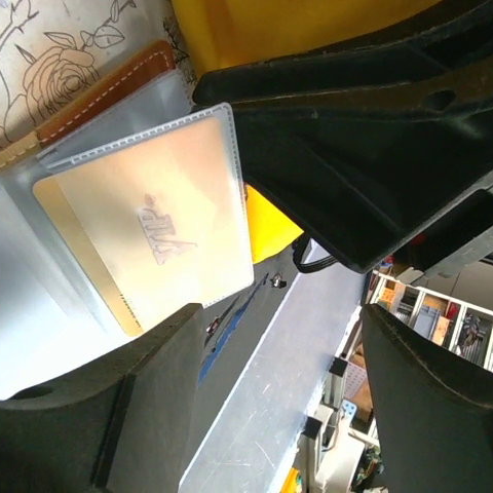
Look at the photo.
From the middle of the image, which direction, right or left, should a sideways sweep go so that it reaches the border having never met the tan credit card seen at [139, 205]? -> right
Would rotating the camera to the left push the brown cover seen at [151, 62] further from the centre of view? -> no
